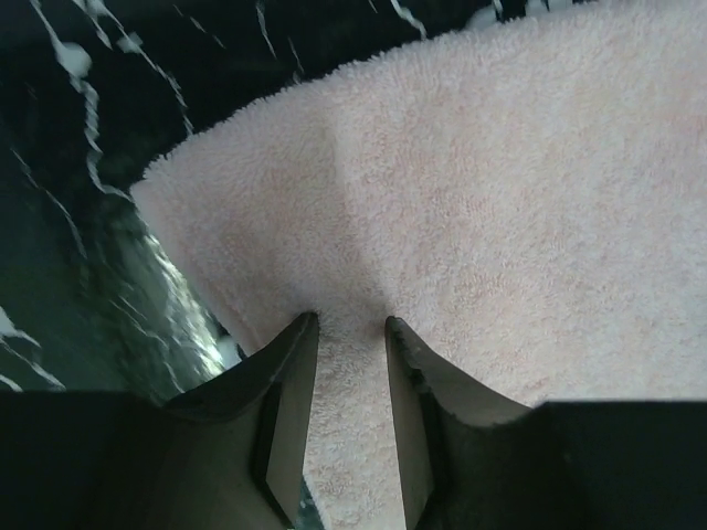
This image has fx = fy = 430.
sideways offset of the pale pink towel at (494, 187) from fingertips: right by 5.0 centimeters
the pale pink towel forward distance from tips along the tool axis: 3.7 centimeters
